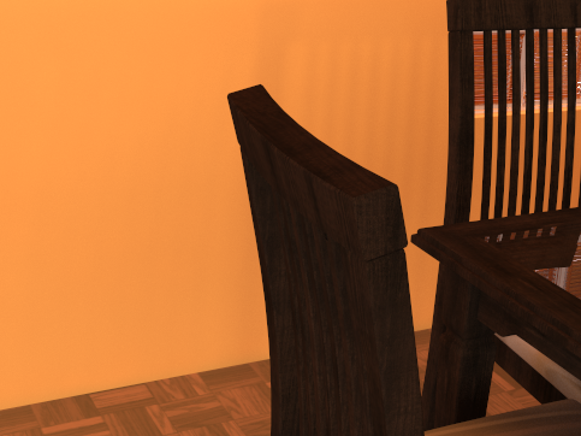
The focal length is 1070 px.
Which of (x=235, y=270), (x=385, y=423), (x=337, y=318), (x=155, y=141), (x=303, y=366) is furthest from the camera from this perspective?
(x=235, y=270)

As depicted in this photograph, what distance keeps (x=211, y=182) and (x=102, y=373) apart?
1.33ft

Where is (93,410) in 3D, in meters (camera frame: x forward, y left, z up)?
(1.95, 0.35, -0.34)

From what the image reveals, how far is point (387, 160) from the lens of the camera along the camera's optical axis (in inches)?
83.3

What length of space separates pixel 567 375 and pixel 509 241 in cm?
20

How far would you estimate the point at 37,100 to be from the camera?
179 cm

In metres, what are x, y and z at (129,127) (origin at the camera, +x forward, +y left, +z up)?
(1.87, 0.27, 0.16)

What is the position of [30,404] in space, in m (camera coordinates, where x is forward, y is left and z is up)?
(1.97, 0.46, -0.33)

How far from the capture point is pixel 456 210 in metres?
1.54

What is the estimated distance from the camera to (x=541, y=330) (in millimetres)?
1047

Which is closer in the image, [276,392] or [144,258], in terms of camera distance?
[276,392]

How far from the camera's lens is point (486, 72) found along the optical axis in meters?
1.53

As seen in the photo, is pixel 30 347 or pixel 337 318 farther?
pixel 30 347

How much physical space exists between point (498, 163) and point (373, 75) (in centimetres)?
52

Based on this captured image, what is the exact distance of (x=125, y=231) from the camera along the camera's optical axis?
1.93 metres

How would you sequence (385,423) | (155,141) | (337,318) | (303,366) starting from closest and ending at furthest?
(385,423)
(337,318)
(303,366)
(155,141)

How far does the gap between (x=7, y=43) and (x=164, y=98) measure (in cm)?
28

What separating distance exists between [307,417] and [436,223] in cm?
128

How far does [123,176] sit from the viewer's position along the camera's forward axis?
1.89 meters

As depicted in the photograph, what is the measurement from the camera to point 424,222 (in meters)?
2.21

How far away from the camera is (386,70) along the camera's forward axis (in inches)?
80.6

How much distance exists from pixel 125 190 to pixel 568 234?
90 cm

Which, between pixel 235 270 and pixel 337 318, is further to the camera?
pixel 235 270
